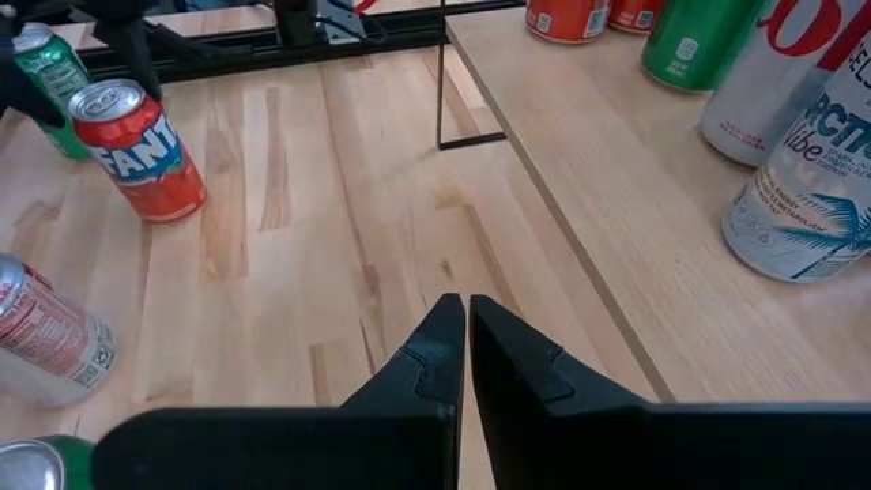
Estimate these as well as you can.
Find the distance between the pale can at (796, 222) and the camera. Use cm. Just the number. 19.2
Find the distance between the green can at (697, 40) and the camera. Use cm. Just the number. 28.2
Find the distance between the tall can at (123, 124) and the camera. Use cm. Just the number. 33.5
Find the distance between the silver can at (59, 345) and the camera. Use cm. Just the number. 28.5
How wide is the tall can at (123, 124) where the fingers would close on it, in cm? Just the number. 6.1
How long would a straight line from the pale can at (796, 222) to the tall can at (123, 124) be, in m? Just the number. 0.430
